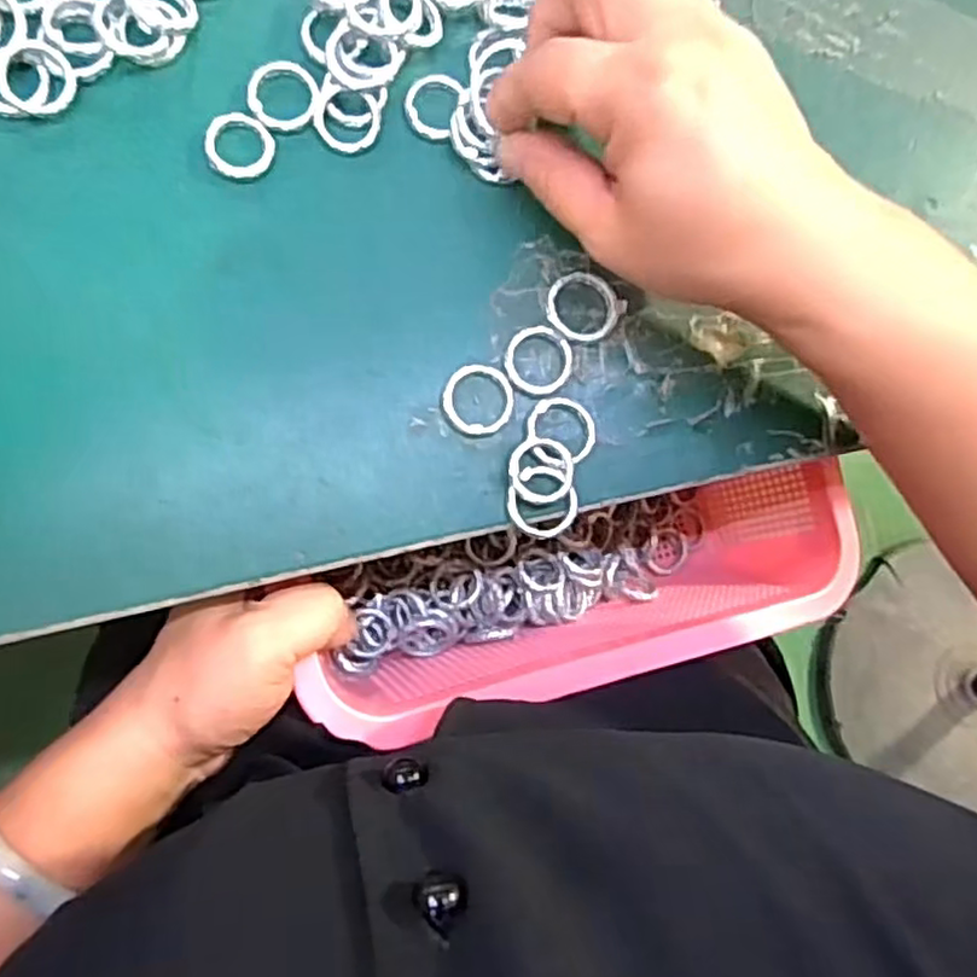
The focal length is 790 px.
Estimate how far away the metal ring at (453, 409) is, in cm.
27.3
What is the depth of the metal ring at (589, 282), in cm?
28.1
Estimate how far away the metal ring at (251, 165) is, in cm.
27.0
